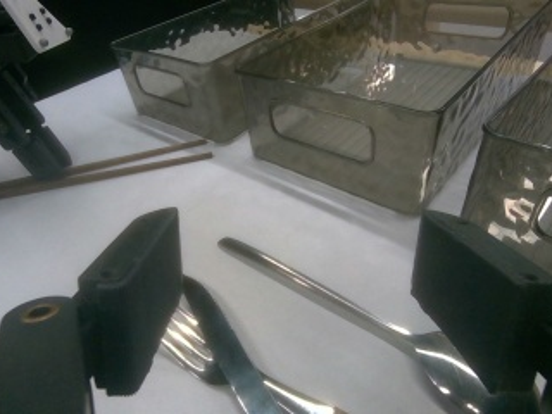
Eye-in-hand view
Distance of the knife at (232,354) relative to the spoon at (313,287)? A rough figure will do.

Close to 0.06 meters.

depth of point (387,190)
A rough figure will do.

Estimated at 0.25 meters.

Can you tell how far point (59,97) is from the camera? A rough figure will do.

0.48 meters from the camera.

